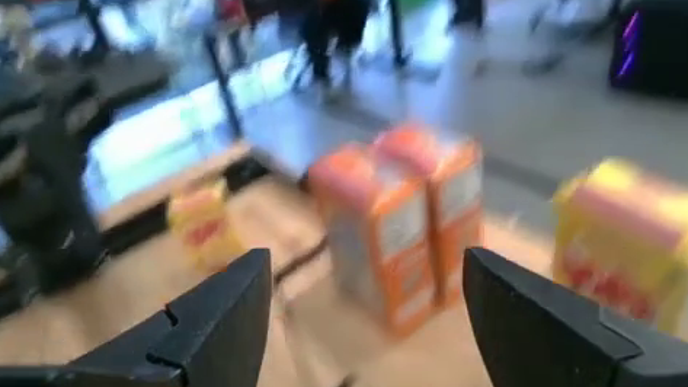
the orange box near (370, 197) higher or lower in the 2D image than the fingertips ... Higher.
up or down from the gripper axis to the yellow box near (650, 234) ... Down.
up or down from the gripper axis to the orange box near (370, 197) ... Down.
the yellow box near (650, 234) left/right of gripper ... Right.
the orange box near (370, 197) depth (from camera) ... 11.0 in.
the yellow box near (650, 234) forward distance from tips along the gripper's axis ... 3.9 in.
